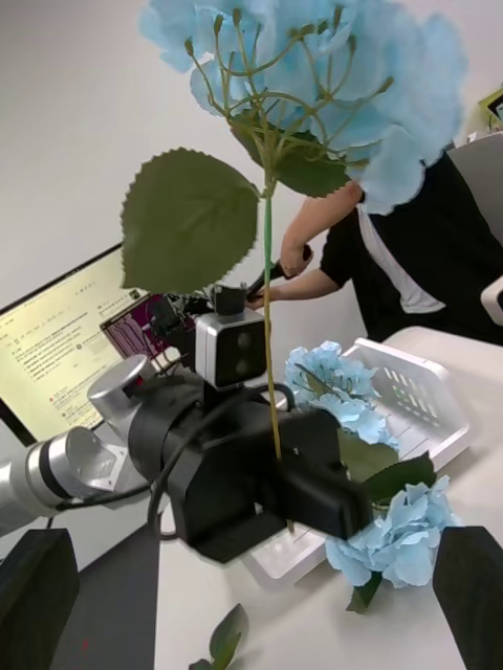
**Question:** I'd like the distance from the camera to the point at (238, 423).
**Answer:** The z-distance from the camera to the point at (238, 423) is 0.25 m.

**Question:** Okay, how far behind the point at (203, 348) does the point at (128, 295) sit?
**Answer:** The additional distance from the camera to the point at (128, 295), beyond the point at (203, 348), is 1.79 m.

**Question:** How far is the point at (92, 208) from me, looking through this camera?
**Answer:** The range from the camera to the point at (92, 208) is 2.15 m.

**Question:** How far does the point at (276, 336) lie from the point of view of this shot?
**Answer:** The picture puts the point at (276, 336) at a depth of 2.52 m.

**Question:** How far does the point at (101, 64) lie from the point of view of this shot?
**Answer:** The distance from the camera to the point at (101, 64) comes out to 1.96 m.

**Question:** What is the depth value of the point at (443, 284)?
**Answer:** In this image, the depth of the point at (443, 284) is roughly 1.04 m.

